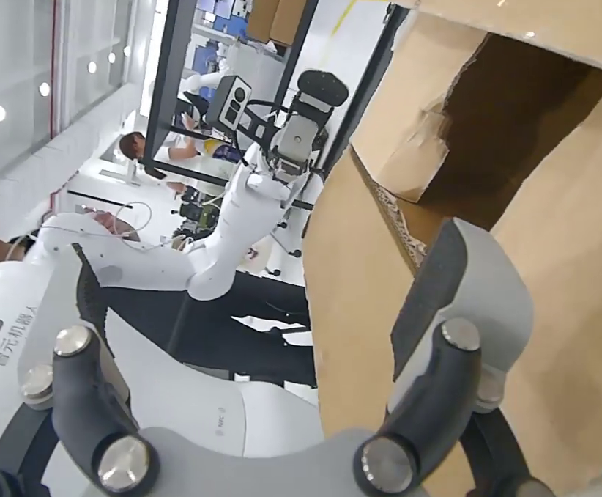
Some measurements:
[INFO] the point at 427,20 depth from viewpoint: 0.265 m
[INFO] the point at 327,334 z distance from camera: 0.291 m
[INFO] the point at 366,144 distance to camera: 0.301 m
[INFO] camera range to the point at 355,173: 0.316 m
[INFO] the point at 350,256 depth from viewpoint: 0.289 m
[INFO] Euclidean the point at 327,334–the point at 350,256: 0.063 m
